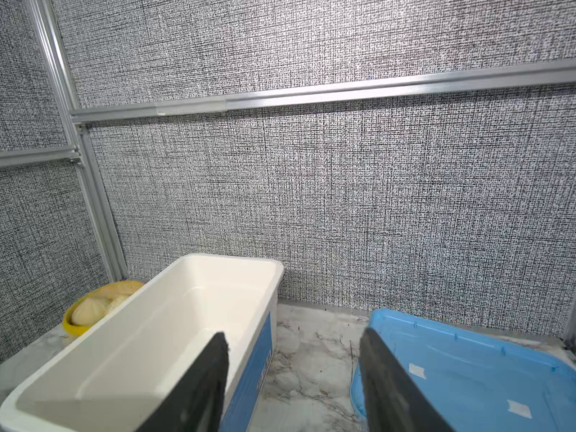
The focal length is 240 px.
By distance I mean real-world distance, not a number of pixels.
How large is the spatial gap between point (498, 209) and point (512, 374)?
276 millimetres

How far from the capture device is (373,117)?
0.484m

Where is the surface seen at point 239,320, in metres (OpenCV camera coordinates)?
(-0.105, 0.213, 0.535)

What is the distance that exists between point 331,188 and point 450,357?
38.3cm

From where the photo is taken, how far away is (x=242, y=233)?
671mm

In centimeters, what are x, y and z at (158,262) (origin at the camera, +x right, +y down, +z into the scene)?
(-42.2, 14.0, 79.6)

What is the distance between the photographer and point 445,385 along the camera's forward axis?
419mm

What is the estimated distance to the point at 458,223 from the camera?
50.6 cm

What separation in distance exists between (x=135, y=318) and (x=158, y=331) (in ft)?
0.195

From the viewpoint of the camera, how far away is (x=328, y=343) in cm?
51.7

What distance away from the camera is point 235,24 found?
497mm

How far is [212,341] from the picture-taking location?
8.8cm

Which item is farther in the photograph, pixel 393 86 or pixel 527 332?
pixel 527 332

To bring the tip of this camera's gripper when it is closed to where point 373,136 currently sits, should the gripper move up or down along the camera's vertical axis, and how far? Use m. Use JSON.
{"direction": "up", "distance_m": 0.203}

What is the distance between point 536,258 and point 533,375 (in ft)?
0.666

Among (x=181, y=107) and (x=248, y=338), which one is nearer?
(x=248, y=338)

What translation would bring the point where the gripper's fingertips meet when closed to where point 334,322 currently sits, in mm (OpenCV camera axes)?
(108, 183, 474)

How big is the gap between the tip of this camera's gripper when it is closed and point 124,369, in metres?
0.426

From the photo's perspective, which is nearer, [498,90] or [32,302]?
[498,90]

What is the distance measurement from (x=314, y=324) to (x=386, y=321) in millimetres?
159

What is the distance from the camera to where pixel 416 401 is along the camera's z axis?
6.3 cm

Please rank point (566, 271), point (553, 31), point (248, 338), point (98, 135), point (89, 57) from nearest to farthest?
point (248, 338), point (553, 31), point (566, 271), point (89, 57), point (98, 135)

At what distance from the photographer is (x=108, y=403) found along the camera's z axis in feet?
1.191

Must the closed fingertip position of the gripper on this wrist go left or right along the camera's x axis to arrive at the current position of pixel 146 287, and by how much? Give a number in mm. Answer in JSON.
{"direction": "left", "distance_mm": 251}

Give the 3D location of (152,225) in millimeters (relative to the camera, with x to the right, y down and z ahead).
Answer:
(-419, 25, 753)

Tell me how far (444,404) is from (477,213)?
331 millimetres

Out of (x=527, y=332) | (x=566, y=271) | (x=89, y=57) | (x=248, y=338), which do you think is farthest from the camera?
(x=89, y=57)
